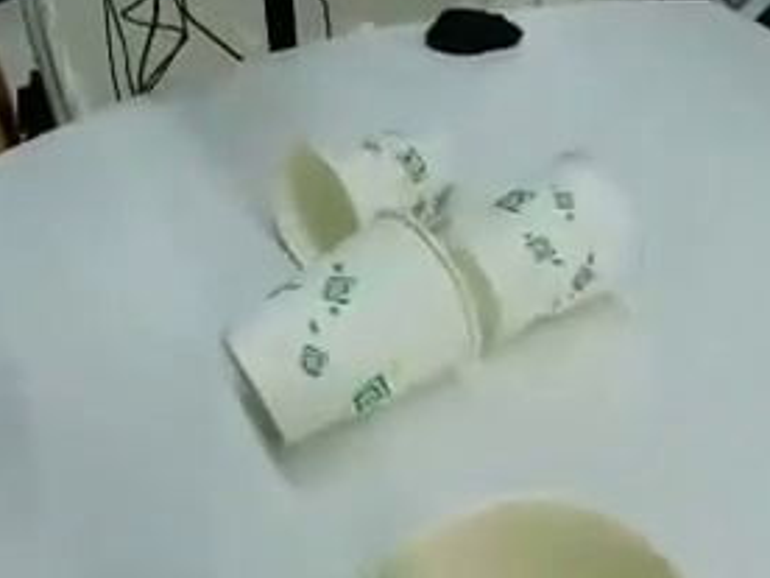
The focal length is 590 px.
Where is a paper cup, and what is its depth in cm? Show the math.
Position in the image: (372, 319)
Edge pixels: (247, 382), (454, 271)
Apparent size = √((454 - 247)² + (382 - 271)²) = 235 px
Real size ≈ 8.6 cm
Depth = focal length · real size / apparent size = 590 · 8.6 / 235 = 21.6 cm
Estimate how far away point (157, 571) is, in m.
0.202
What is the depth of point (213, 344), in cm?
27.7
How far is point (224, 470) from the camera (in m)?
0.232
